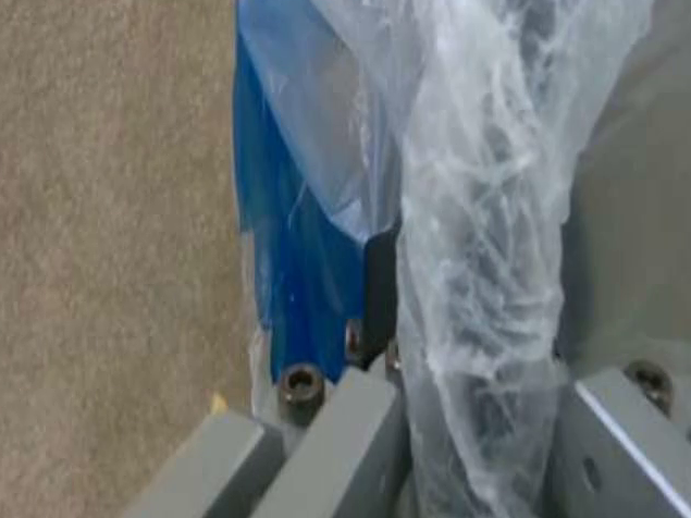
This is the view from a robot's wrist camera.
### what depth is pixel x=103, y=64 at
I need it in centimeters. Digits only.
35.9

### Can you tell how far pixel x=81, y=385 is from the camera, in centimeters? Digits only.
36.6

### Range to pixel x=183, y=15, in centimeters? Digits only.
36.8

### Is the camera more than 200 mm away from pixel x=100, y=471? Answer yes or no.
yes

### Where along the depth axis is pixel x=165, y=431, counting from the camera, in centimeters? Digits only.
37.8

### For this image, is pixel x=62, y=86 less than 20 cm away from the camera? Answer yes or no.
no

